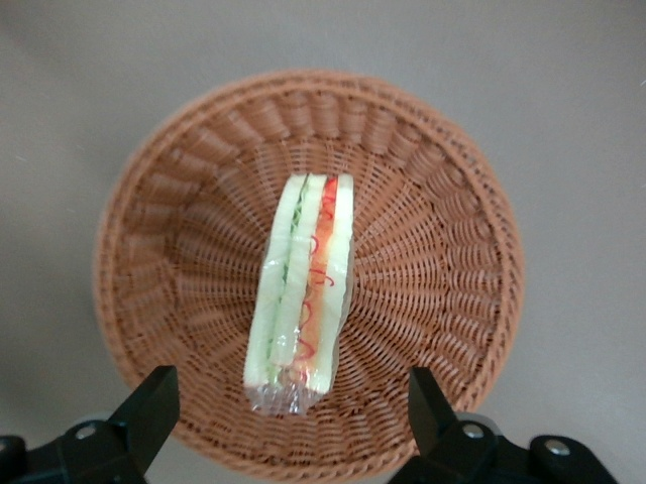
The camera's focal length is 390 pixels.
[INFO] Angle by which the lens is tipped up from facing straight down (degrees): 9
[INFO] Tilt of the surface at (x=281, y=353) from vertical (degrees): 61
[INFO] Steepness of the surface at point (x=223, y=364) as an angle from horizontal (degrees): 4
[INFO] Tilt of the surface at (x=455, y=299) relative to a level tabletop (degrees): 64
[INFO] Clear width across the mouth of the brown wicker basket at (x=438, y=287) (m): 0.273
